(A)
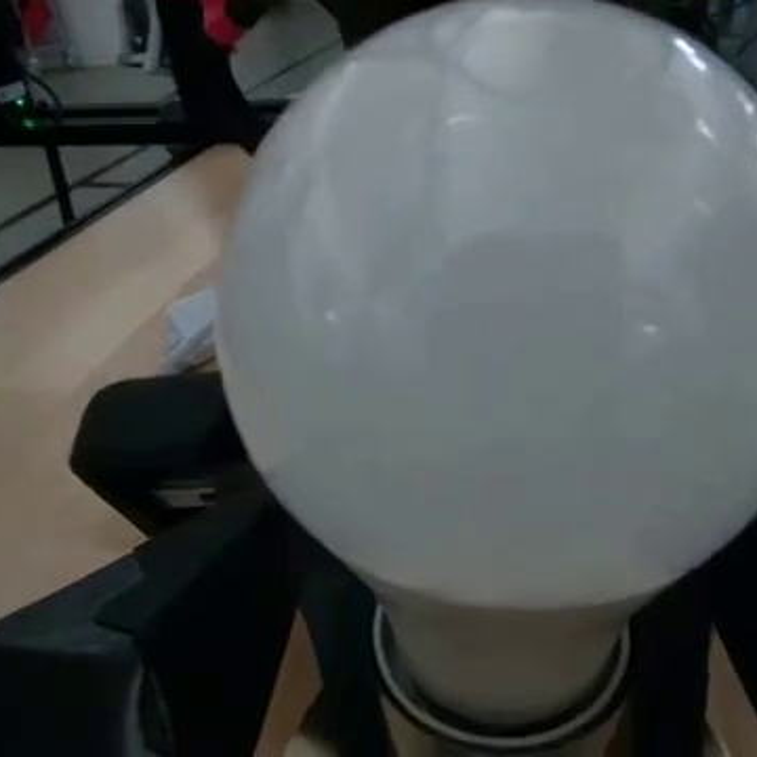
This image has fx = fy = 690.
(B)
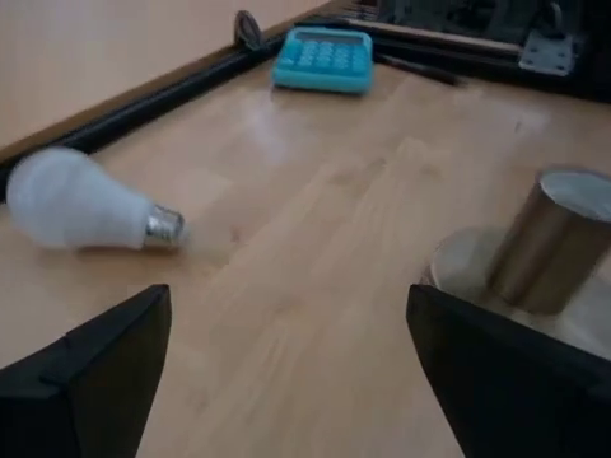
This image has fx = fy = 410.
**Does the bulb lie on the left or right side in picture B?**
left

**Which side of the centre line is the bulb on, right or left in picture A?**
right

